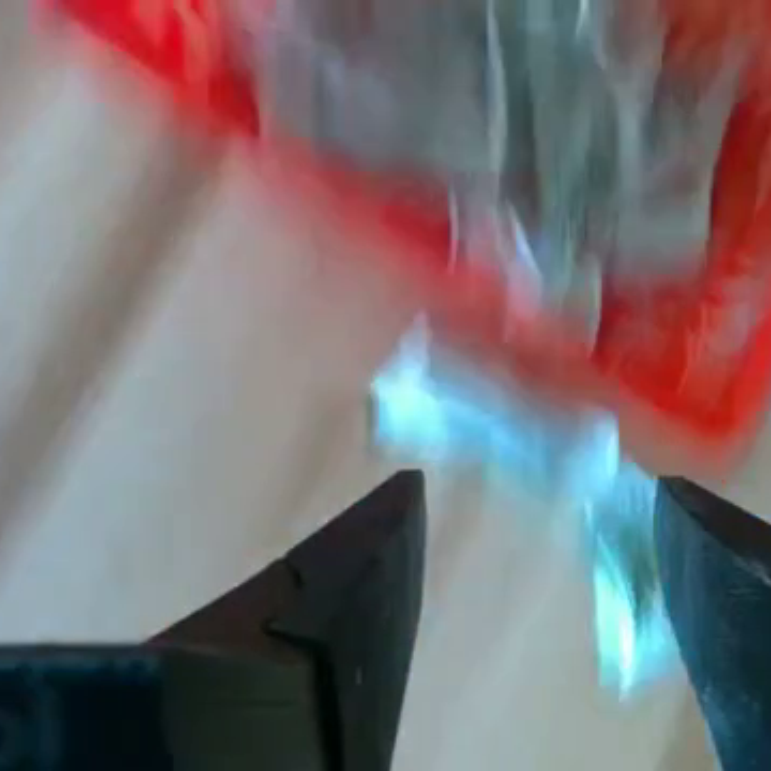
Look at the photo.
How far is it from the fingertips to the blurred packet at x=493, y=418 in millimeters? Roughly is fine. -> Approx. 79 mm.
